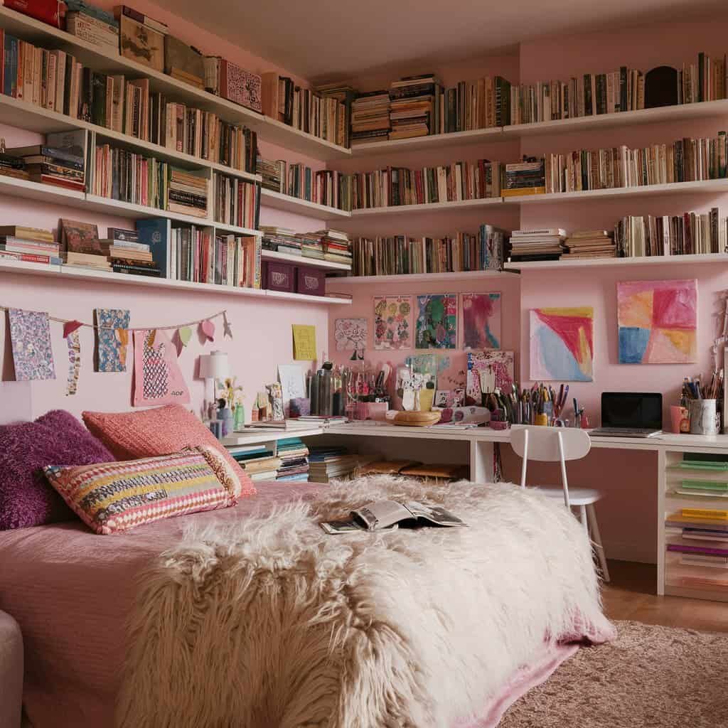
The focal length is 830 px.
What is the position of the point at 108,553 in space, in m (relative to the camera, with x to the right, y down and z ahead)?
(-0.68, 0.51, 2.23)

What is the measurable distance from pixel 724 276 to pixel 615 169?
76 cm

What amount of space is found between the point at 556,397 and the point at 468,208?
1209 mm

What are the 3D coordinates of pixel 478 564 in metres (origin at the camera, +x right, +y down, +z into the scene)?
(0.31, 0.54, 2.26)

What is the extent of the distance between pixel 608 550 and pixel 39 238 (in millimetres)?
3215

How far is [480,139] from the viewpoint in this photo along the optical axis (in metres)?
4.70

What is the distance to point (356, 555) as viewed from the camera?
6.74ft

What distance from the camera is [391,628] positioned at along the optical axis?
179 cm

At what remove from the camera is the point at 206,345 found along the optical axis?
167 inches

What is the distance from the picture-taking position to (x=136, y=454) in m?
3.04

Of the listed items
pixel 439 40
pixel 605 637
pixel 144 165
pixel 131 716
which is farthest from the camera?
pixel 439 40

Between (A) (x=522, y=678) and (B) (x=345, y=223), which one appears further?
(B) (x=345, y=223)

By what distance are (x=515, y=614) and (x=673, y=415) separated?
2117 mm

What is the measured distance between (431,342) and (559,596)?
7.86 feet

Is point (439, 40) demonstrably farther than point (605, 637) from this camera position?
Yes

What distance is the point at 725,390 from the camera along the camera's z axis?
13.4 ft

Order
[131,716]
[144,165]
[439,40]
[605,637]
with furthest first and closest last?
[439,40], [144,165], [605,637], [131,716]

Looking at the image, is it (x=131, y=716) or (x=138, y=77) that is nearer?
(x=131, y=716)

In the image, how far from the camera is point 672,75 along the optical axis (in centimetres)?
415

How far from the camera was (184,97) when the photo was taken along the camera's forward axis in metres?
3.91

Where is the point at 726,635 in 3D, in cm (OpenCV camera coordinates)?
(138, 104, 318)

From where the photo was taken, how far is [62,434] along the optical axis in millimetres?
2885

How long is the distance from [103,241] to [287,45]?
1.75 metres
